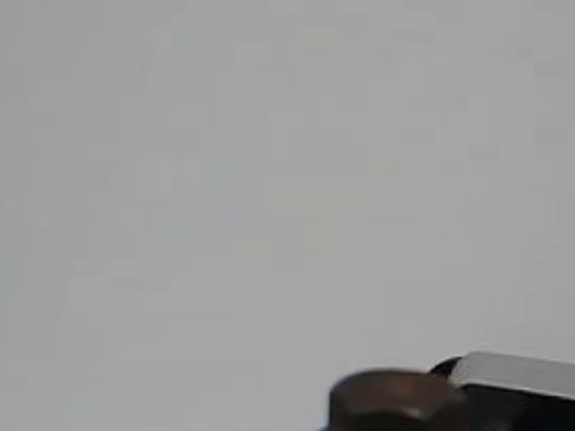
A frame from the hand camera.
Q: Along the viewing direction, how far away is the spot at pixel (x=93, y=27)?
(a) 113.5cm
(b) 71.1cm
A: (b)
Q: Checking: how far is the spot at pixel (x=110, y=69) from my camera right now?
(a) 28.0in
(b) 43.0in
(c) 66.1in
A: (a)
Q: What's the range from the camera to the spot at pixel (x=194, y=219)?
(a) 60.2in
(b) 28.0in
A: (b)
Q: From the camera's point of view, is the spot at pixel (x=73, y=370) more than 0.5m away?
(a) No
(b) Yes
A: (b)
